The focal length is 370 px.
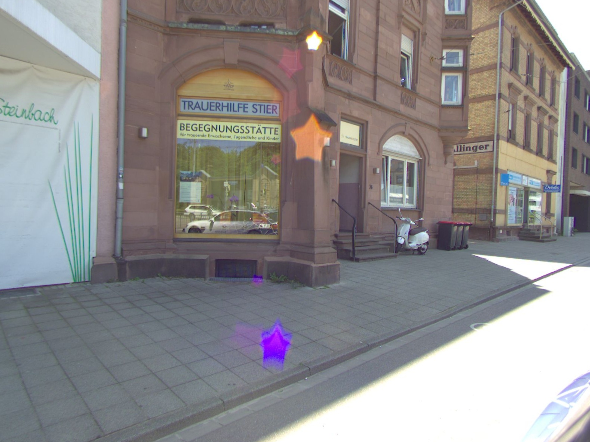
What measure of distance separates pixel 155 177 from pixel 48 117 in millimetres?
1937

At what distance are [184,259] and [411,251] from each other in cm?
864

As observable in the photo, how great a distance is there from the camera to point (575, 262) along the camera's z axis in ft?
42.2

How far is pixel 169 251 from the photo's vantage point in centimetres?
678

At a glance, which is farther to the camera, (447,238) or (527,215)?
(527,215)

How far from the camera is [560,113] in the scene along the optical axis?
1160 inches

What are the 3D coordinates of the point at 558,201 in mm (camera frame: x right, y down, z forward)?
(19754, -1454, 29878)

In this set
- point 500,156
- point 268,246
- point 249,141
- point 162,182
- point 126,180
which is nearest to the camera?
point 126,180

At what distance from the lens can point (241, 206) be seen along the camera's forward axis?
7834 mm

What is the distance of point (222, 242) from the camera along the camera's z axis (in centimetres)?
719

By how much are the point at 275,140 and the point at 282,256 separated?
225 cm

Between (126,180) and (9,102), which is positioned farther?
(126,180)

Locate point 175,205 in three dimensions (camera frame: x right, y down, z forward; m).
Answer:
(-2.46, -0.31, 7.48)

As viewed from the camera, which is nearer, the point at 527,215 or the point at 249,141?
the point at 249,141

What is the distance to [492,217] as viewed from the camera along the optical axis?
20.7m

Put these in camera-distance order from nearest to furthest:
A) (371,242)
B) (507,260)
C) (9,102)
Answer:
(9,102) < (371,242) < (507,260)

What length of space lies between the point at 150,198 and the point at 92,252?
4.44 ft

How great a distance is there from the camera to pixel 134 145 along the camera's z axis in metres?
6.44

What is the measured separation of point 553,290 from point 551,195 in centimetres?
2504

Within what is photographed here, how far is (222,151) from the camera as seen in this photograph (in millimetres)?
7701

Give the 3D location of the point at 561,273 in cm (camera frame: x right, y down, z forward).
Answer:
(705, 135, 1059)

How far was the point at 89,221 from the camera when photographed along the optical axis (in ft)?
19.5

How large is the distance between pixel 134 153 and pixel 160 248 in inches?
67.7
